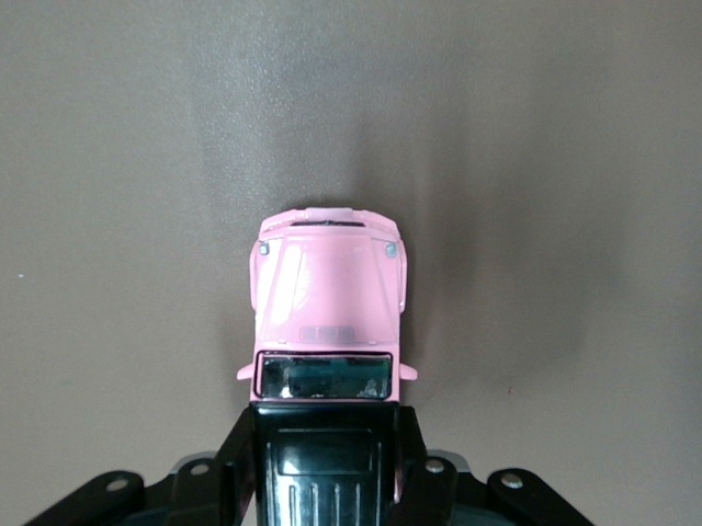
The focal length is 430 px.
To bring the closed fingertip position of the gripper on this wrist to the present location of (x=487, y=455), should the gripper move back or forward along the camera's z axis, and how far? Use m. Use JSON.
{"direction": "forward", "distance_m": 0.019}

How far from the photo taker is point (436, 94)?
148 millimetres

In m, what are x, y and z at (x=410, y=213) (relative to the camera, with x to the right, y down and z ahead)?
(0.021, -0.020, 0.158)

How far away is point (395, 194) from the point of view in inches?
6.15

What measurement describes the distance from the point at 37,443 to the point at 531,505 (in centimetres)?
20.0

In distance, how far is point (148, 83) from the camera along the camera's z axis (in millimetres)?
148

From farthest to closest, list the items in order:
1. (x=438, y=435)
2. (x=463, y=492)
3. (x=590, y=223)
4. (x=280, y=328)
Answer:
(x=438, y=435)
(x=590, y=223)
(x=280, y=328)
(x=463, y=492)

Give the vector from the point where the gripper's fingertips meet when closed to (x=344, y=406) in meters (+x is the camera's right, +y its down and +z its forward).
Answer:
(0.008, -0.022, -0.039)

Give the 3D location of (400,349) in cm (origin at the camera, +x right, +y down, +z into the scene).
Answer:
(1.9, 3.3, 17.2)

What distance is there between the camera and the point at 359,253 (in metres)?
0.133

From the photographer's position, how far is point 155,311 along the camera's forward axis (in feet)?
0.551

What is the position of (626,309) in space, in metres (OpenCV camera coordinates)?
(0.108, 0.017, 0.166)

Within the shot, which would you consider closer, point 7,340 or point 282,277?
point 282,277

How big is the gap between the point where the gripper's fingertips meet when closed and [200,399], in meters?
0.056

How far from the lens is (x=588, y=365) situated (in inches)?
6.79

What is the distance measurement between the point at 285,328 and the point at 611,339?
131mm

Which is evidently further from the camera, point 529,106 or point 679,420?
point 679,420

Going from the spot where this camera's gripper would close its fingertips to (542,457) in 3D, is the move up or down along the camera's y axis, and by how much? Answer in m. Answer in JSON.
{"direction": "down", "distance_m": 0.020}

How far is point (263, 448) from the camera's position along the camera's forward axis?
0.125 m

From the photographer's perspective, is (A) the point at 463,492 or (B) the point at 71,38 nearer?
(A) the point at 463,492

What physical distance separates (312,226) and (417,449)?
0.246ft

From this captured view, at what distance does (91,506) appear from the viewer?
0.098 m

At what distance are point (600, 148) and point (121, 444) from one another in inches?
8.93

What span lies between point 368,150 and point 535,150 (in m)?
0.060

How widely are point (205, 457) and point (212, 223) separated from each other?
8.1 centimetres

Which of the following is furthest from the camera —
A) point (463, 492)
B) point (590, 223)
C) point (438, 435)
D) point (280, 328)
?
point (438, 435)

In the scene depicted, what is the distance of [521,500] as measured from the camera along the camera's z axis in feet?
0.322
